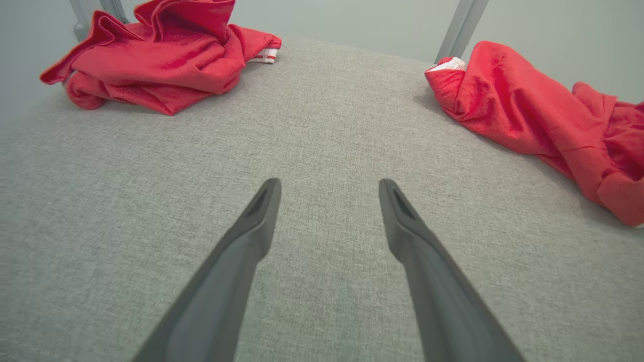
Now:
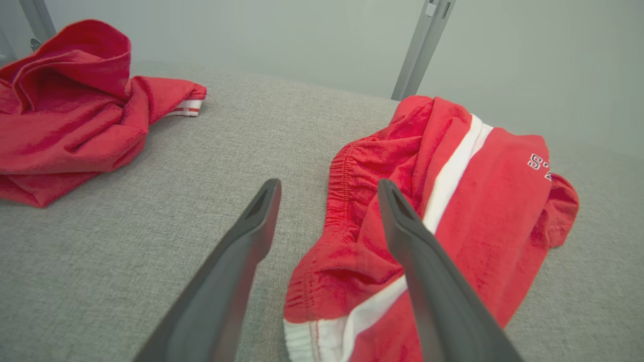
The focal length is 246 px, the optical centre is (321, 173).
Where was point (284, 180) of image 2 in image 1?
[353, 111]
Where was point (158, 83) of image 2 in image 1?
[246, 31]
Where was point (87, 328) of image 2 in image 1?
[223, 188]
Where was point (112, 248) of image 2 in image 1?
[231, 143]
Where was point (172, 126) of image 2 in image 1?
[256, 69]
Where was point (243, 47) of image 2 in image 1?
[289, 21]
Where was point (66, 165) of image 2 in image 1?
[196, 79]
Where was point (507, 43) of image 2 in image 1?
[551, 16]
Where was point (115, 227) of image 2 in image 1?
[230, 130]
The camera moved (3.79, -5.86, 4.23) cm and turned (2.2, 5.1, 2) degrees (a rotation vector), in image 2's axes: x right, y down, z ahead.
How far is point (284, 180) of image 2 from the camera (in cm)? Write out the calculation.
In image 1: (353, 111)
Lens distortion: small
Without the rotation = (353, 111) rotated by (-2.2, -5.1, -2) degrees = (329, 121)
Disparity in y = 121 − 180 = -59 px
Pixels from centre = 121 − 173 = -52 px
Depth = (focal length × move down − pixels from centre × move ahead) ÷ disparity = (246 × (-5.86) − (-52) × 4.23) ÷ (-59) = (-1441.56 − (-219.96)) ÷ (-59) = -1221.6 ÷ (-59) = 20.7 cm
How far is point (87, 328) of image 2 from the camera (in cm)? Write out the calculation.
In image 1: (223, 188)
Lens distortion: too large to triangulate
Depth ≈ 11.4 cm
